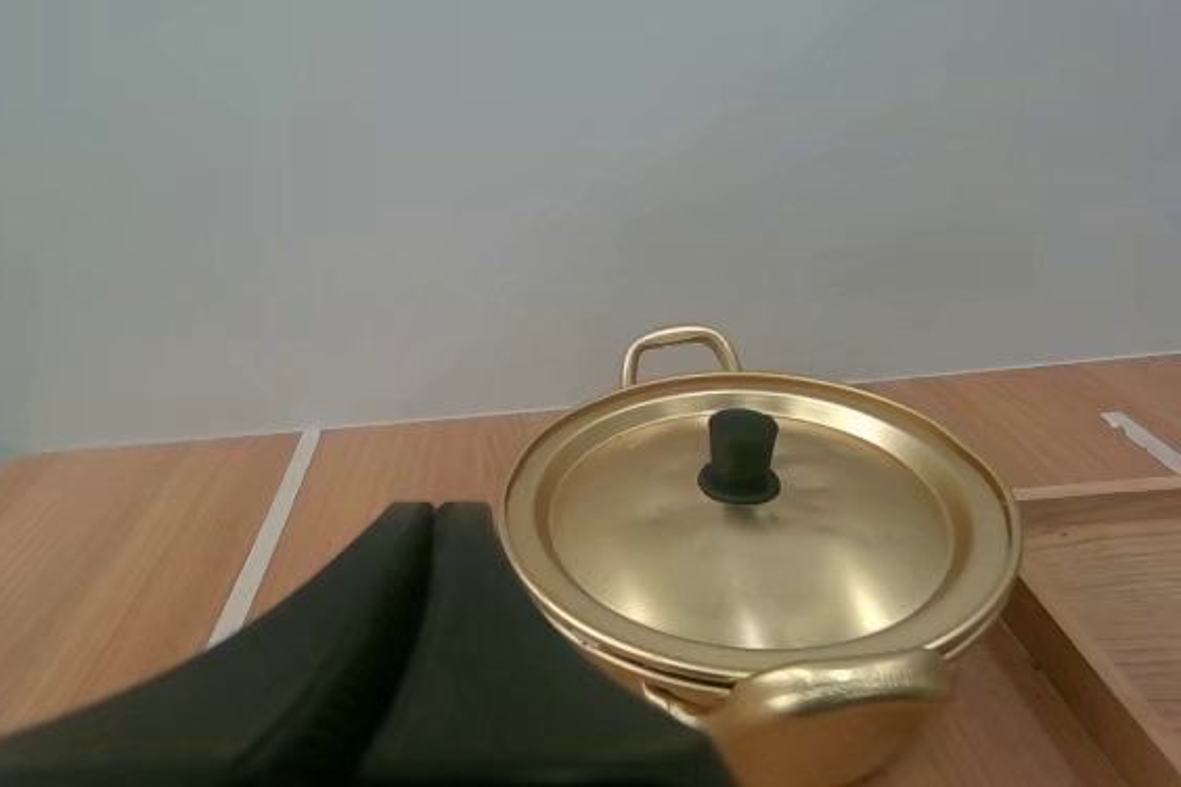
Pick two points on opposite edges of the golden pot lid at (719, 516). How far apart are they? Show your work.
Real size ≈ 16.8 cm
Endpoints: (533, 443), (989, 622)
Size in the image = √((989 - 533)² + (622 - 443)²) = 490 px
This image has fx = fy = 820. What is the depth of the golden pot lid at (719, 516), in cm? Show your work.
Distance = focal length · real size / size in the image = 820 · 16.8 / 490 = 28.1 cm
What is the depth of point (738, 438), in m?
0.27
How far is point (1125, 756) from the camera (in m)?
0.25
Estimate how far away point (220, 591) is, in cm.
37.2
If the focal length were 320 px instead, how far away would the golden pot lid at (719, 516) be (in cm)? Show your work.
Distance = focal length · real size / size in the image = 320 · 16.8 / 490 = 11.0 cm
